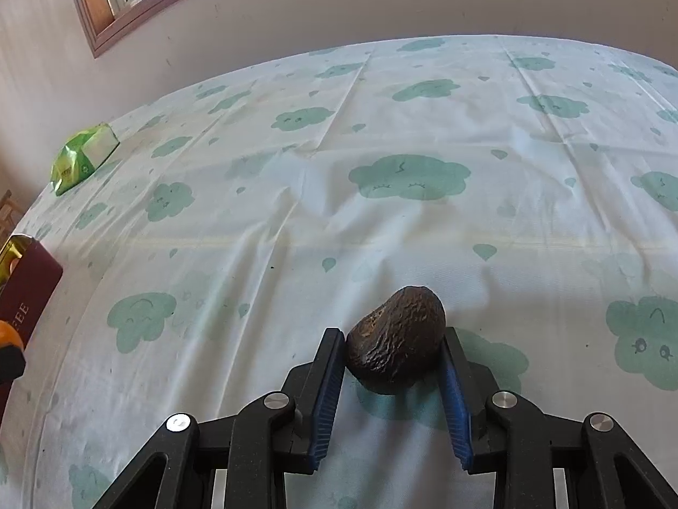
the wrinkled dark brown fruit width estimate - 4 centimetres
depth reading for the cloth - 15 centimetres
